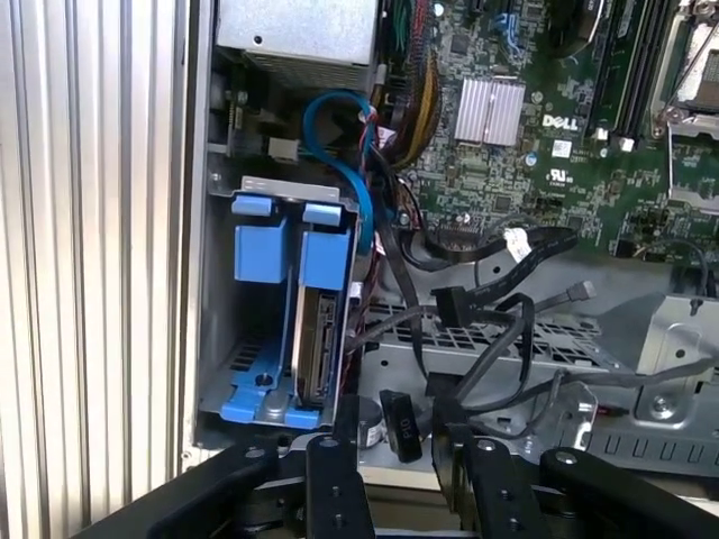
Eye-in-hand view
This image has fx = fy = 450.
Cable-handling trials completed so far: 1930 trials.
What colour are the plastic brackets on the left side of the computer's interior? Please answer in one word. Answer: Blue
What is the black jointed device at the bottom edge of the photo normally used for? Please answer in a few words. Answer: Gripping and holding objects
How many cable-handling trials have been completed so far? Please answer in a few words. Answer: 1930 trials
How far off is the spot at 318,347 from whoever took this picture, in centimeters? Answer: Approx. 22.2 centimeters
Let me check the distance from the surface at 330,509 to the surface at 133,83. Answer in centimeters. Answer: Approx. 35.7 centimeters
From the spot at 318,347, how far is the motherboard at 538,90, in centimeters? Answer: Approx. 24.1 centimeters
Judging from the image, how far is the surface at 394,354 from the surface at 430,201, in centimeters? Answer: Approx. 12.2 centimeters
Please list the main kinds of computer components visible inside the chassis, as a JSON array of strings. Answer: ["motherboard", "heat sink", "cables", "memory slots"]
